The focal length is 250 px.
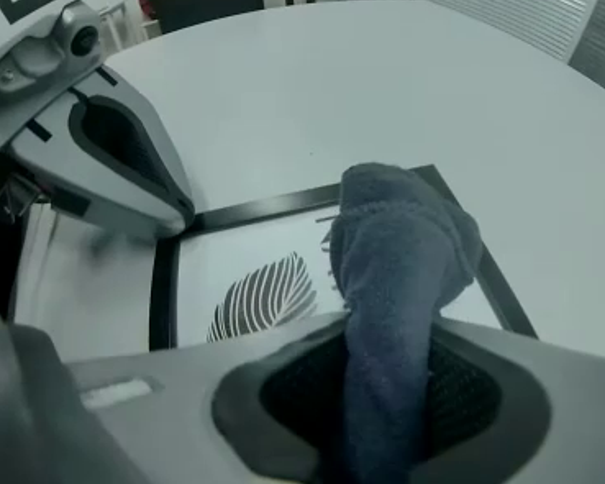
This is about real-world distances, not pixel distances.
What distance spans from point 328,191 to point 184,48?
0.492 metres

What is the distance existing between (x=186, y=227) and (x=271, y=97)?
18.6 centimetres

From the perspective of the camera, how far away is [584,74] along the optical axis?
0.400 metres

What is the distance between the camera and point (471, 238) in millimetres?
105

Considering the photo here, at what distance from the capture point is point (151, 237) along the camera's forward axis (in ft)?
0.540

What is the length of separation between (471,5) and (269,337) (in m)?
1.543

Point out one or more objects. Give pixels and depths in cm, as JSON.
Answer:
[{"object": "cloth", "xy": [399, 246], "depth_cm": 9.3}]

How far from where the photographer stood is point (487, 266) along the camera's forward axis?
5.16 inches

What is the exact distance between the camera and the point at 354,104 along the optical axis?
238 millimetres

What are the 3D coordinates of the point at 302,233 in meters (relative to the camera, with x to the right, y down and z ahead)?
(0.000, -0.005, 0.167)

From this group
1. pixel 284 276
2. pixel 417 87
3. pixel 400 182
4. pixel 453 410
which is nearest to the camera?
pixel 453 410

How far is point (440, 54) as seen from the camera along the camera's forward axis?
0.293 meters

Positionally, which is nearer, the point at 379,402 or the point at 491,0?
the point at 379,402

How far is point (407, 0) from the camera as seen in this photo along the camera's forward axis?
0.530 m

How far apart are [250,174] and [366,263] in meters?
0.142

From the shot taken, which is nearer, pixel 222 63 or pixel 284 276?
pixel 284 276

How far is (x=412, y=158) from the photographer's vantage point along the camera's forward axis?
18.9 centimetres

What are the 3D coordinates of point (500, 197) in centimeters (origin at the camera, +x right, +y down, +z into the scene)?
(15.8, -3.1, 15.6)
